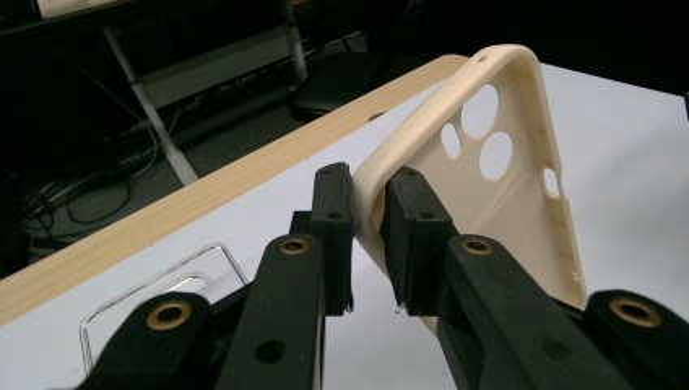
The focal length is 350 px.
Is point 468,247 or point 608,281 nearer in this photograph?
point 468,247

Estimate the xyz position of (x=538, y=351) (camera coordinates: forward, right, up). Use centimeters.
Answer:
(5.0, 2.8, -2.2)

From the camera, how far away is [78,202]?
4.744 feet

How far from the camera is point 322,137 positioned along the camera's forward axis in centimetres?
50.4

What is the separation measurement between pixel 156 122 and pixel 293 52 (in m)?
0.689

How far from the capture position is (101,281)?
1.104 feet

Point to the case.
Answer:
(506, 163)

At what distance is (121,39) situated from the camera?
1.416 metres

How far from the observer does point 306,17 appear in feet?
5.900

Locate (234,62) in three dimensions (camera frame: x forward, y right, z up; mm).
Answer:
(1568, -488, 592)

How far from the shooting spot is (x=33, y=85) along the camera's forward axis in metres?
1.214

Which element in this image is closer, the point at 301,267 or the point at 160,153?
the point at 301,267

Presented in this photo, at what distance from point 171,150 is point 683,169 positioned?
1.635 metres

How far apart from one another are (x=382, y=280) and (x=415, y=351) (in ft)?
0.214

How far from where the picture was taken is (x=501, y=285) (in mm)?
63

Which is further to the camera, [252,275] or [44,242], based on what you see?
[44,242]

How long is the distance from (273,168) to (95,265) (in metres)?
0.225

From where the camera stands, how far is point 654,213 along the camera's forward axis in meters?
0.317
